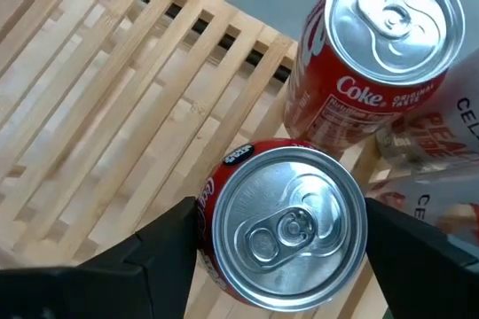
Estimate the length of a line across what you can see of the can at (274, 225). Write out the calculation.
Physical size ≈ 5.5 cm
Endpoints: (199, 225), (365, 225)
Size in the image = 365 - 199 = 166 px
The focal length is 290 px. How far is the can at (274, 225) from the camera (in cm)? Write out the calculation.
Depth = focal length · physical size / size in the image = 290 · 5.5 / 166 = 9.6 cm
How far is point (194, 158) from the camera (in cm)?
22.8
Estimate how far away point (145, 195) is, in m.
0.220
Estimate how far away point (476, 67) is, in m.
0.119
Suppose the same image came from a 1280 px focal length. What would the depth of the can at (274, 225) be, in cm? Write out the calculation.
Depth = focal length · physical size / size in the image = 1280 · 5.5 / 166 = 42.4 cm
